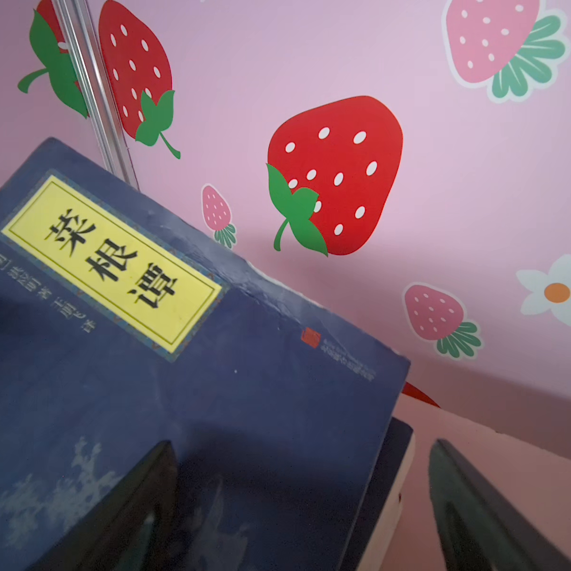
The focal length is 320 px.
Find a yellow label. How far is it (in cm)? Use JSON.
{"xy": [81, 241], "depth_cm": 12.3}
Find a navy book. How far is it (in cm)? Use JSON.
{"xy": [83, 336], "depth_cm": 10.9}
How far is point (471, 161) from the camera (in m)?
0.291
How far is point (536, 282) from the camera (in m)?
0.297
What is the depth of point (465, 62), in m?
0.268
